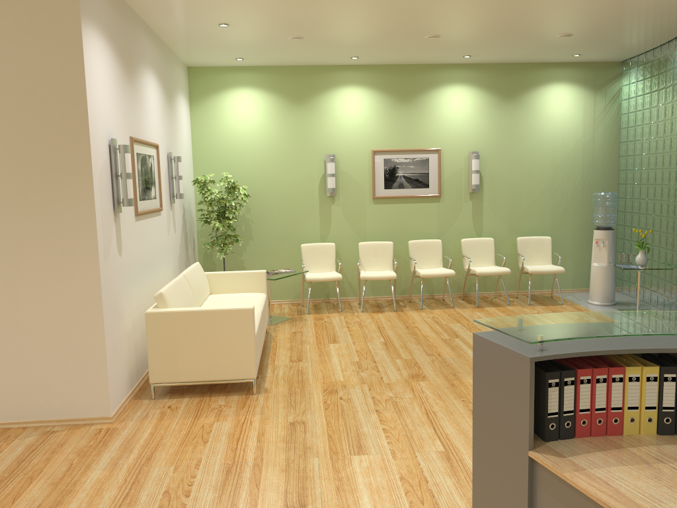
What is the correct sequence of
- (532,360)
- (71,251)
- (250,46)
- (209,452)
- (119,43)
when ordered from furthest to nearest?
(250,46) > (119,43) > (71,251) > (209,452) > (532,360)

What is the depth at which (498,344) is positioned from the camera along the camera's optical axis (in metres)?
2.38

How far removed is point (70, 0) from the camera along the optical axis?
4.01 meters

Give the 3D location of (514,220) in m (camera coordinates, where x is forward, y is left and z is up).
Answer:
(8.61, -2.58, 0.49)

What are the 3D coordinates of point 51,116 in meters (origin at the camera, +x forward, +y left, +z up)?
(4.09, 2.00, 0.96)

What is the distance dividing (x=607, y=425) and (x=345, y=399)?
2647 mm

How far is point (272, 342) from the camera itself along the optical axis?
648 cm

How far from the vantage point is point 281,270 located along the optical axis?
7.55 meters

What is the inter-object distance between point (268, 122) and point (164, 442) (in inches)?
206

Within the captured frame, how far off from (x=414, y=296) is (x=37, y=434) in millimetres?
5564

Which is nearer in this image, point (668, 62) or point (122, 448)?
point (122, 448)

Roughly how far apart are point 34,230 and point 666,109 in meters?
7.19

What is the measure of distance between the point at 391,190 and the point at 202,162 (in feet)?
8.83

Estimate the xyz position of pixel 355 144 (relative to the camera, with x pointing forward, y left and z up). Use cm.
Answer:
(831, -24, 155)

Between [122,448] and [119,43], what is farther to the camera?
[119,43]

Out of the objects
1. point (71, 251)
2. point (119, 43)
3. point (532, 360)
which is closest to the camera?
point (532, 360)

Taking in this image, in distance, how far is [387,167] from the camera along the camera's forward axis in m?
8.39

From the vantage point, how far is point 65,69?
4060mm

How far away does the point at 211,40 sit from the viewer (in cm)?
660

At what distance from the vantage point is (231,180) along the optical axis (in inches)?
302

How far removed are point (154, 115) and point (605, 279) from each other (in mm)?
6016

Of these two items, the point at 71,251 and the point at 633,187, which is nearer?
the point at 71,251

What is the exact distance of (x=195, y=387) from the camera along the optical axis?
508 cm
